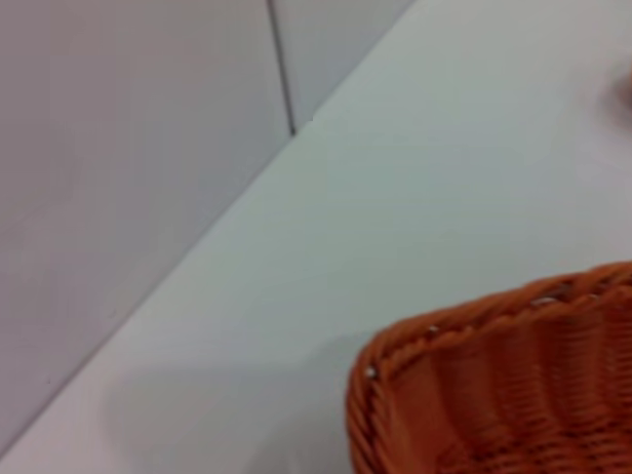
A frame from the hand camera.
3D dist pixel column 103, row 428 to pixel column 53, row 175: 134 millimeters
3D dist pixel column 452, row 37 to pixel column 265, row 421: 280 millimeters
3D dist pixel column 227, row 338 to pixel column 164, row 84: 132 millimeters
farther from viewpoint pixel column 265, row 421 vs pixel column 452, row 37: pixel column 452, row 37
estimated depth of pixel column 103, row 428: 308 millimeters
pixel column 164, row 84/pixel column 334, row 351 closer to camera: pixel column 164, row 84
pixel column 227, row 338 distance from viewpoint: 326 millimeters
